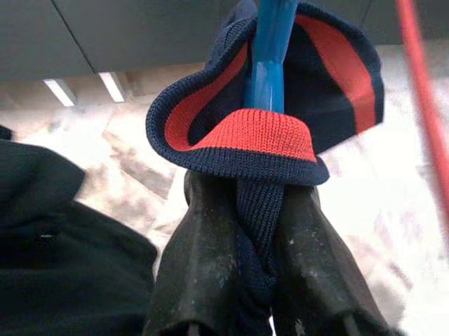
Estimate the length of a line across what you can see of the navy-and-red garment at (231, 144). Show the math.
Real size ≈ 4.4 cm
Edge pixels: (153, 102), (307, 185)
Apparent size = √((307 − 153)² + (185 − 102)²) = 175 px
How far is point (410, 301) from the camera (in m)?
0.684
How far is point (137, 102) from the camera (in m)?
1.045
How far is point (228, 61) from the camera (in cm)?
9.1
